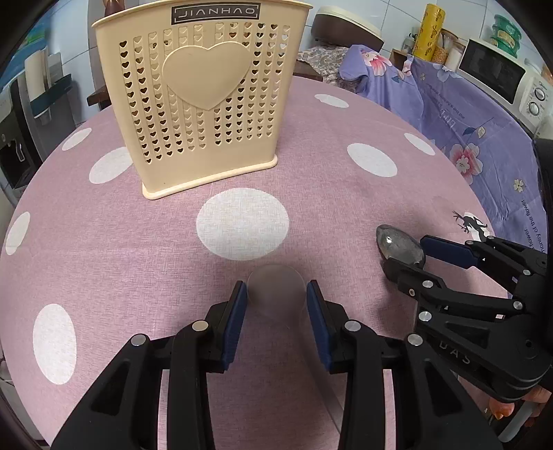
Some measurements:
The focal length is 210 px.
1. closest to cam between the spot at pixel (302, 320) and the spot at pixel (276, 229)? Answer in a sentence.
Measured from the camera, the closer of the spot at pixel (302, 320) and the spot at pixel (276, 229) is the spot at pixel (302, 320).
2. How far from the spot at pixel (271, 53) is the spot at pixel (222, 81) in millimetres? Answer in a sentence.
The Euclidean distance from the spot at pixel (222, 81) to the spot at pixel (271, 53) measures 39 mm.
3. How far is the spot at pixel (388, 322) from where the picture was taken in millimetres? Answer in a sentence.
The z-distance from the camera to the spot at pixel (388, 322) is 125 mm.
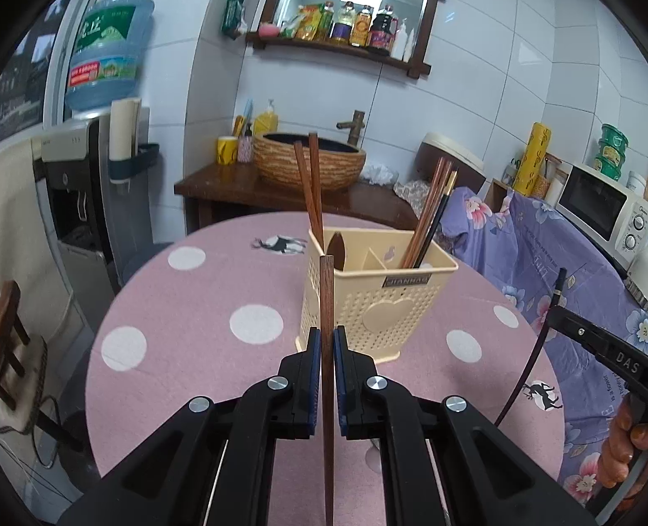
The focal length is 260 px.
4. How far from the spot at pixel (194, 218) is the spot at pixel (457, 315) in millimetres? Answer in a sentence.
The Euclidean distance from the spot at pixel (457, 315) to the spot at pixel (194, 218) measures 892 mm.
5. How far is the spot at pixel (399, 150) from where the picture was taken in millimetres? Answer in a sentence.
The z-distance from the camera to the spot at pixel (399, 150) is 1018 mm.
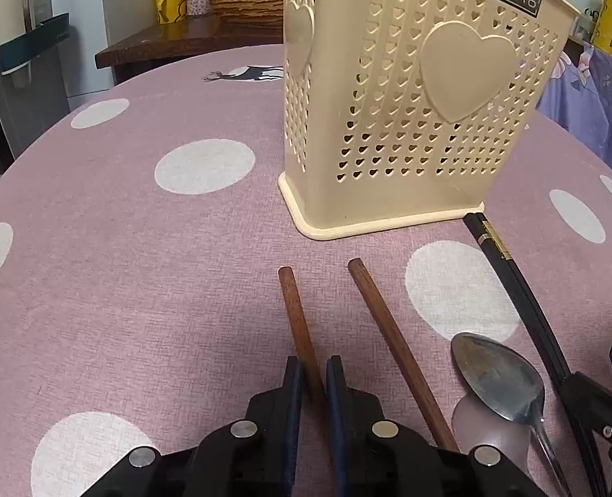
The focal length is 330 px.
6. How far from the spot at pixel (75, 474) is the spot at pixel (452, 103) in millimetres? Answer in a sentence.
The Euclidean distance from the spot at pixel (452, 103) to the spot at pixel (75, 474) measures 224 mm.
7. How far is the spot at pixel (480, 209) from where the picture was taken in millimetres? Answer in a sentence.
The z-distance from the camera to the spot at pixel (480, 209) is 200 mm.
